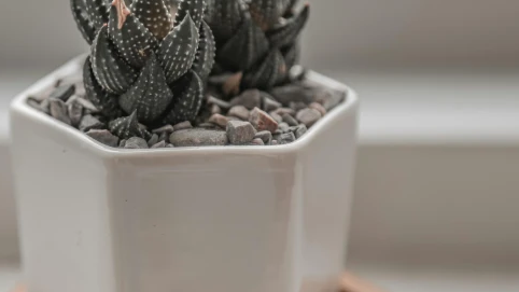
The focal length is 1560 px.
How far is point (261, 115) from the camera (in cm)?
35.8
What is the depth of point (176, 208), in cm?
34.6
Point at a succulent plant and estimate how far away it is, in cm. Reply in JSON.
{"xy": [145, 45], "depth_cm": 34.8}
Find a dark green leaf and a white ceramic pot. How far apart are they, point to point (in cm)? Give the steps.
Dark green leaf: at (129, 33), depth ≈ 34.4 cm
White ceramic pot: at (182, 240), depth ≈ 34.9 cm
Offset across the image ≈ 4.7 cm
Depth offset = 34.9 - 34.4 = 0.5 cm
Straight-line distance = √(offset across the image² + depth offset²) = √(4.7² + 0.5²) = 4.7 cm
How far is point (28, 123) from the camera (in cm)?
36.1
